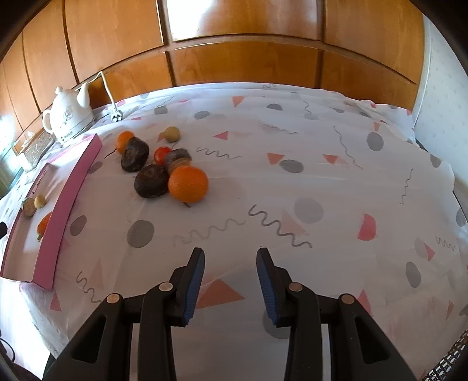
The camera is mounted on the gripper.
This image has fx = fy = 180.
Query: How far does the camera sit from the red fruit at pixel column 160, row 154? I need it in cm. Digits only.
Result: 21.0
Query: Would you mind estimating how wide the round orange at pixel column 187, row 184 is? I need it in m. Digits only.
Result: 0.039
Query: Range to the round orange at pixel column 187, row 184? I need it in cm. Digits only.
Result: 16.4
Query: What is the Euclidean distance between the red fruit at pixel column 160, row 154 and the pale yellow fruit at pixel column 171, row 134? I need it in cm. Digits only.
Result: 6.6
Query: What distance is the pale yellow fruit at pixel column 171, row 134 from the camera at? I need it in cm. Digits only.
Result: 25.6
